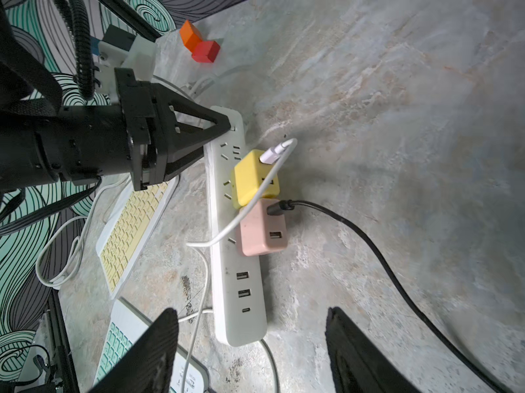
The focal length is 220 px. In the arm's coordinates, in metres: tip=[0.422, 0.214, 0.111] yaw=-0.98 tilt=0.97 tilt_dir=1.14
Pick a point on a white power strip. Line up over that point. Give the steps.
White power strip: at (233, 271)
Going straight down, the gripper lands at: (331, 299)
Offset right in the image ≈ -0.067 m
Offset up in the image ≈ 0.020 m
Image right, in the arm's axes = (cos(yaw), sin(yaw)) = (cos(-0.98), sin(-0.98)) = (0.557, -0.830)
Image up, in the arm's axes = (-sin(yaw), cos(yaw)) = (0.830, 0.557)
Move = offset right × image right + offset up × image up = -0.067 × (0.557, -0.830) + 0.020 × (0.830, 0.557) = (-0.021, 0.067) m
New position = tip + move = (0.422, 0.214) + (-0.021, 0.067) = (0.401, 0.281) m
Length of the move = √((-0.021)² + 0.067²) = 0.070 m
Lined up before the move (within 0.02 m)? 0.070 ≥ 0.02, so no
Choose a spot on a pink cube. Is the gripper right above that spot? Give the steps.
Pink cube: at (263, 228)
Going straight down, the gripper lands at: (331, 299)
Offset right in the image ≈ -0.035 m
Offset up in the image ≈ 0.051 m
Image right, in the arm's axes = (cos(yaw), sin(yaw)) = (cos(-0.98), sin(-0.98)) = (0.557, -0.830)
Image up, in the arm's axes = (-sin(yaw), cos(yaw)) = (0.830, 0.557)
Move = offset right × image right + offset up × image up = -0.035 × (0.557, -0.830) + 0.051 × (0.830, 0.557) = (0.023, 0.057) m
New position = tip + move = (0.422, 0.214) + (0.023, 0.057) = (0.445, 0.271) m
Length of the move = √(0.023² + 0.057²) = 0.061 m
Lined up (within 0.02 m)? 0.061 ≥ 0.02, so no
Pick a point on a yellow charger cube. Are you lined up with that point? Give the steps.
Yellow charger cube: at (253, 180)
Going straight down, the gripper lands at: (331, 299)
Offset right in the image ≈ -0.037 m
Offset up in the image ≈ 0.088 m
Image right, in the arm's axes = (cos(yaw), sin(yaw)) = (cos(-0.98), sin(-0.98)) = (0.557, -0.830)
Image up, in the arm's axes = (-sin(yaw), cos(yaw)) = (0.830, 0.557)
Move = offset right × image right + offset up × image up = -0.037 × (0.557, -0.830) + 0.088 × (0.830, 0.557) = (0.052, 0.080) m
New position = tip + move = (0.422, 0.214) + (0.052, 0.080) = (0.474, 0.294) m
Length of the move = √(0.052² + 0.080²) = 0.095 m
Lined up (within 0.02 m)? 0.095 ≥ 0.02, so no
